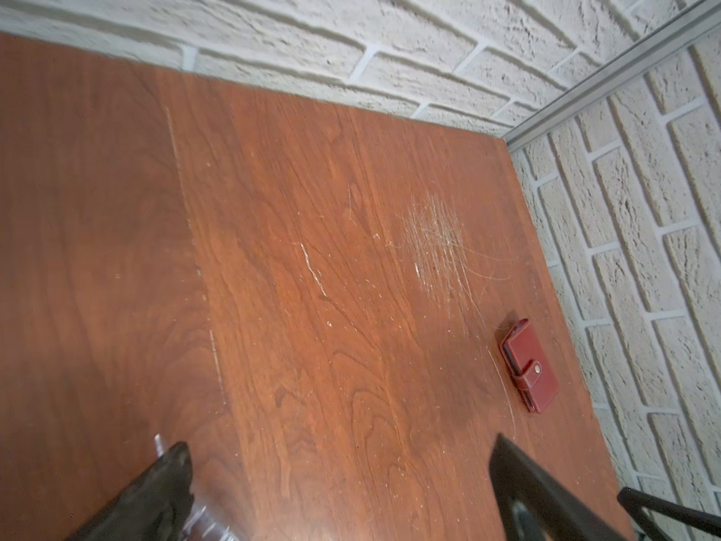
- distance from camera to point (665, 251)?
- About 50.7 cm.
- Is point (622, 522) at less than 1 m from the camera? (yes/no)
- Yes
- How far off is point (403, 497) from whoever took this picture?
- Roughly 28.6 cm.
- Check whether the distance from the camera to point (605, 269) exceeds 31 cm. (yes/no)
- Yes
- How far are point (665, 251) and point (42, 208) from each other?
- About 75.2 cm apart.
